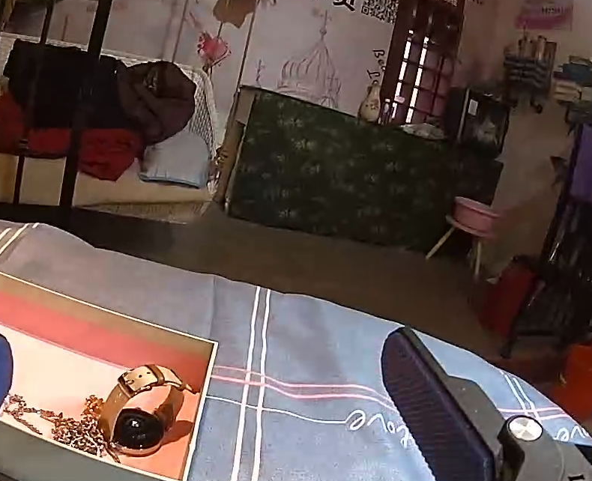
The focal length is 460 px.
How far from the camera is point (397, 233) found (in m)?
2.933

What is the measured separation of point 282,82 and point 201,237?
123.3 centimetres

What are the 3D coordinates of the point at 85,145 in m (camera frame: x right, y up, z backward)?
(-0.714, 0.323, -1.439)

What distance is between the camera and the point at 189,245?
2.068 meters

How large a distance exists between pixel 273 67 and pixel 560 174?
6.096 ft

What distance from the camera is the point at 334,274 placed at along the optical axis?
2.240m

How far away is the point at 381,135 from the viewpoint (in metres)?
2.722

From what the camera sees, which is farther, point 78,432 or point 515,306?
point 515,306

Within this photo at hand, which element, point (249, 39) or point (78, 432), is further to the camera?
point (249, 39)

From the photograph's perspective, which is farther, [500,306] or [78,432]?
[500,306]

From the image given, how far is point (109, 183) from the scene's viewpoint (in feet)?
4.666

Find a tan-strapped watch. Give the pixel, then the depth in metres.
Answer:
[147,407], 0.312 metres

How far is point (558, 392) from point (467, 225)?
130.2 cm

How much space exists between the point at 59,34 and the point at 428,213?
2568 mm

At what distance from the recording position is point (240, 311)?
0.501m

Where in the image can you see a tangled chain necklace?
(64, 425)

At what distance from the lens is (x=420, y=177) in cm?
289.0

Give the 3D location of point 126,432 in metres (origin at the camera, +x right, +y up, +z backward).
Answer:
(-0.105, -0.130, -0.272)

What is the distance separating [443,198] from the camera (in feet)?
9.797
